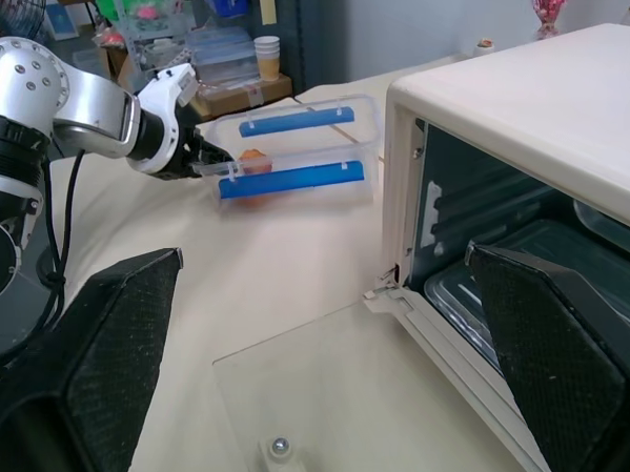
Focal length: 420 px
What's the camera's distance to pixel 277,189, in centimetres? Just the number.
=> 45.1
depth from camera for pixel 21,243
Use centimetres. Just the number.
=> 30.1
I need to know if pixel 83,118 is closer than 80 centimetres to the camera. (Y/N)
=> Y
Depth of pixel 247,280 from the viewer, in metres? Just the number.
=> 0.399
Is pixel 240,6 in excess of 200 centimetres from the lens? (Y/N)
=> N
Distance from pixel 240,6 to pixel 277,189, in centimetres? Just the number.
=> 91.9
